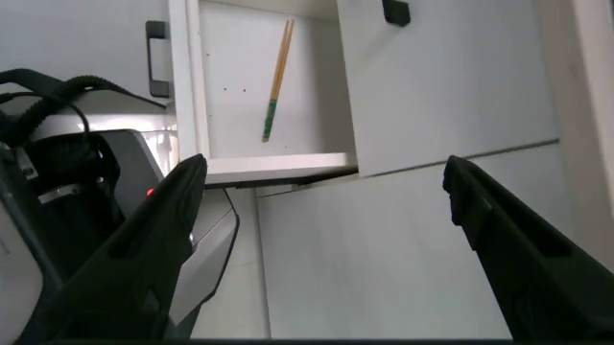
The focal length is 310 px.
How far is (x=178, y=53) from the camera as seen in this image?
0.326m

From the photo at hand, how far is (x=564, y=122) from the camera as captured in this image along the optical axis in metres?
0.179

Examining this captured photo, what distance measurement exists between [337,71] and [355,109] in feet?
0.774

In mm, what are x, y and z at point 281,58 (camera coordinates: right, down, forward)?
(-41, -202, 549)

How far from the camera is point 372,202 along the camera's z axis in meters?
0.368

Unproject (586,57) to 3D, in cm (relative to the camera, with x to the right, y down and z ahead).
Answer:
(15.8, -6.5, 17.3)

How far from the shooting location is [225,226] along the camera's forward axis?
607 mm

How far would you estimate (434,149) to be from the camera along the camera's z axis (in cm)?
28.4

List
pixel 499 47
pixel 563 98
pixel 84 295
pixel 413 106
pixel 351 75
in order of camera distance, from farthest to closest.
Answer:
pixel 351 75 > pixel 413 106 > pixel 499 47 > pixel 563 98 > pixel 84 295

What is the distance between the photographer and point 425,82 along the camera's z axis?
289 millimetres

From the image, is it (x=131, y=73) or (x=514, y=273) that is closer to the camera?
(x=514, y=273)

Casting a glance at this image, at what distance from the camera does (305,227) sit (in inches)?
21.32

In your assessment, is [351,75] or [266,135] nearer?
[351,75]

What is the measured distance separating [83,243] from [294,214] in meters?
0.366

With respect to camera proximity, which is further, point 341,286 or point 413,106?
point 341,286

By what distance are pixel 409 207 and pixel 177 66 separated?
0.279 m

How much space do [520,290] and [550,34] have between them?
0.587 feet

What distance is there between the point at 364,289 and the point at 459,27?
0.309 meters

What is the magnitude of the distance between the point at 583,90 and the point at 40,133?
0.668m

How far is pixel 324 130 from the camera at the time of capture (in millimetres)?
567

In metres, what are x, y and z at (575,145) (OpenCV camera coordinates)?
(0.154, -0.016, 0.176)

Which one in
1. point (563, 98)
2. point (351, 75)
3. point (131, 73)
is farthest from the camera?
point (131, 73)

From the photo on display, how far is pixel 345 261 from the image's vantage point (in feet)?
1.411
